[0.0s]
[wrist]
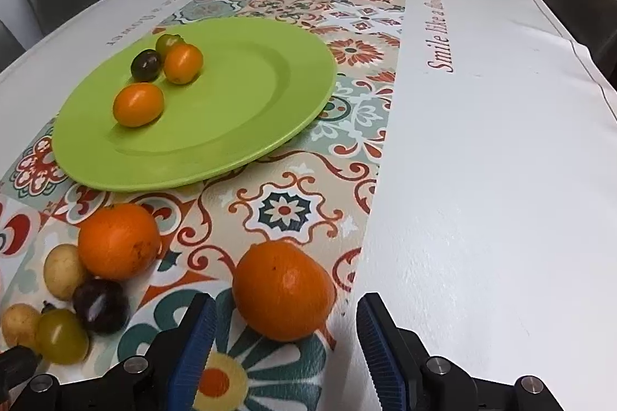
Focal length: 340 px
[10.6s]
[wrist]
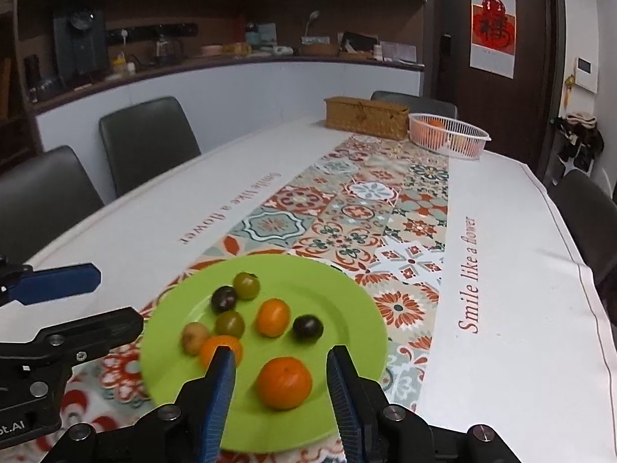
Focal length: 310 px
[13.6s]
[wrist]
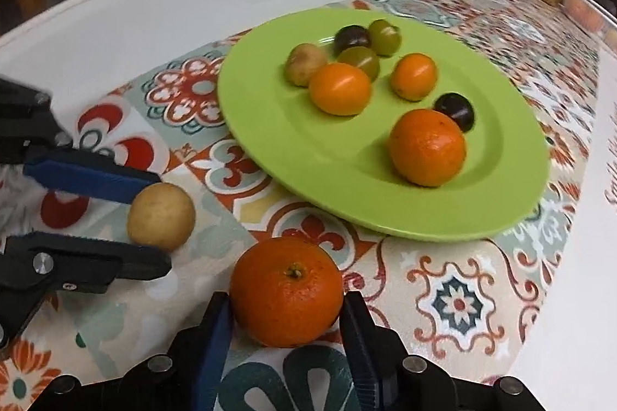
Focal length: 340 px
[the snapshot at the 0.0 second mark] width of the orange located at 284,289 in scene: 40 millimetres
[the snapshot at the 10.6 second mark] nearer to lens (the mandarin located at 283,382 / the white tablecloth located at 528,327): The mandarin
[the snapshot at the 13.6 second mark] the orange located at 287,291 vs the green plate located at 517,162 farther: The green plate
